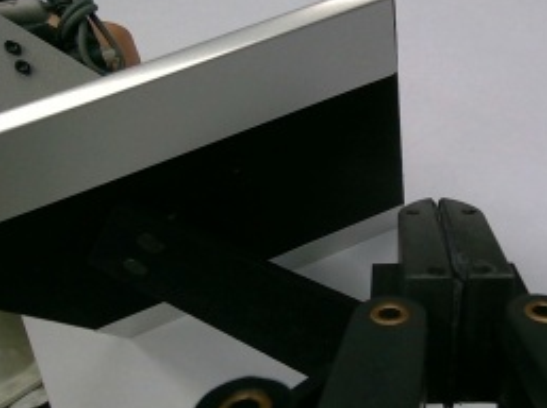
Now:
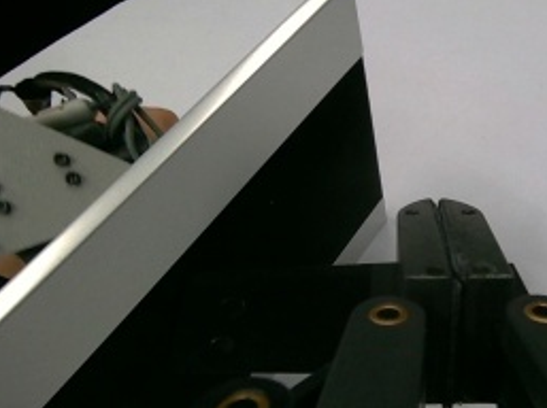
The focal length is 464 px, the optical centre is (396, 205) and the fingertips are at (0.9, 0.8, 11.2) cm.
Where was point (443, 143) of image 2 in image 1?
[430, 150]
